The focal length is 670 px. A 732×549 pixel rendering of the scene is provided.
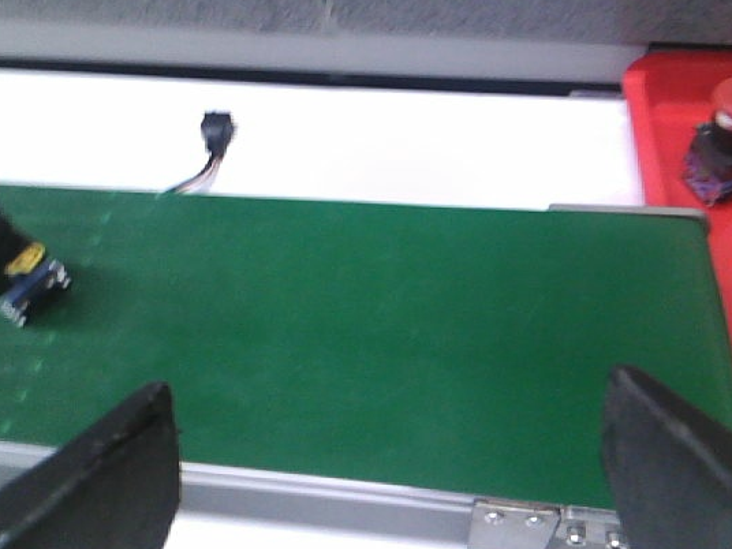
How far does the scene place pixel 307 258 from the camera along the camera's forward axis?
33.3cm

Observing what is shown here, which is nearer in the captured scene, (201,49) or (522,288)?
(522,288)

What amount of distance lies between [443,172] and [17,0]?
327 millimetres

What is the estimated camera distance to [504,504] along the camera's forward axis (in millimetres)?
262

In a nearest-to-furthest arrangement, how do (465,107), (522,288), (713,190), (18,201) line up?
(522,288)
(18,201)
(713,190)
(465,107)

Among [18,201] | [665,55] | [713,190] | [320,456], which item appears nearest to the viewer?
[320,456]

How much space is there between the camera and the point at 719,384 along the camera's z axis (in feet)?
0.929

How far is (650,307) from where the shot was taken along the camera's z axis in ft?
1.002

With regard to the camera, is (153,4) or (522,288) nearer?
(522,288)

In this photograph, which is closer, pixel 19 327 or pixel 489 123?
pixel 19 327

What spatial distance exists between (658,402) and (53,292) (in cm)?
30.0

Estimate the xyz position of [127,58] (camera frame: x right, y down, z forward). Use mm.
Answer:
(-188, -171, 533)

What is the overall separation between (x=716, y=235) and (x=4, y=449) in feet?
1.287

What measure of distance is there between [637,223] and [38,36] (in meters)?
0.462

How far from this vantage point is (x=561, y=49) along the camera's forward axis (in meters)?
0.465

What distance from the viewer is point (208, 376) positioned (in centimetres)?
30.1

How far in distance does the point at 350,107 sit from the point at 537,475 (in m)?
0.320

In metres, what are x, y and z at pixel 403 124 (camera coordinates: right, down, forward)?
(0.027, -0.109, 0.486)

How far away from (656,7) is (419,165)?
17.8 centimetres

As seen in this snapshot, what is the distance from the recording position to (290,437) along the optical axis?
28.2 centimetres

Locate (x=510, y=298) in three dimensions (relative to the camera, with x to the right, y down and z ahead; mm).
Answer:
(67, 11, 313)

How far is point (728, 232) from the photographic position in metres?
0.405

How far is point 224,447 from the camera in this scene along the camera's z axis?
28.2 centimetres
